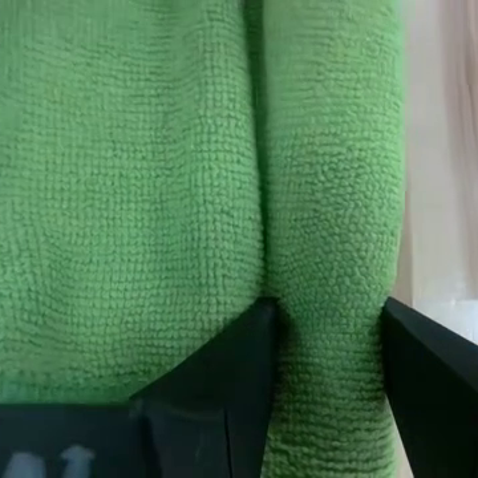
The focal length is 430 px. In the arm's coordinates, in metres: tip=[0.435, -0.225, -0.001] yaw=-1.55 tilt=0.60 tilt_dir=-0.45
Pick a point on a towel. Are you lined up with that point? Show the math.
Towel: at (332, 299)
Spot straight below the gripper: (321, 318)
Gap right in the image ~ -0.002 m
Gap up in the image ~ 0.004 m
Image right, in the arm's axes = (cos(yaw), sin(yaw)) = (cos(-1.55), sin(-1.55)) = (0.021, -1.000)
Image up, in the arm's axes = (-sin(yaw), cos(yaw)) = (1.000, 0.021)
Move = gap right * image right + gap up * image up = -0.002 * (0.021, -1.000) + 0.004 * (1.000, 0.021) = (0.004, 0.002) m
Target = tip + move = (0.435, -0.225) + (0.004, 0.002) = (0.439, -0.223) m
Distance to move = sqrt(0.004**2 + 0.002**2) = 0.004 m
Lined up (within 0.02 m)? 0.004 < 0.02, so yes
